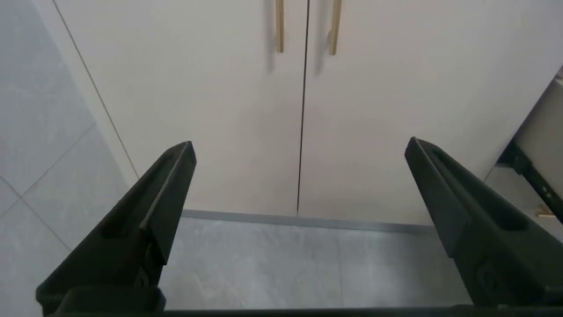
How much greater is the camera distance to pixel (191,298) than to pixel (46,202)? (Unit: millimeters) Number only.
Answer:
201
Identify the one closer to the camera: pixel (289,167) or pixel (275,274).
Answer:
pixel (289,167)
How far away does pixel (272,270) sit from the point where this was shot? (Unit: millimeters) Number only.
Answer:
737
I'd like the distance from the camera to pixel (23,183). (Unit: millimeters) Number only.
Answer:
444
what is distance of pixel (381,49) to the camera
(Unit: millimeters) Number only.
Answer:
428
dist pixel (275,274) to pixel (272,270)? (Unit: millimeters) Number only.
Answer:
14
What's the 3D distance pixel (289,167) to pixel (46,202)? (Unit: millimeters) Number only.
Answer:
452
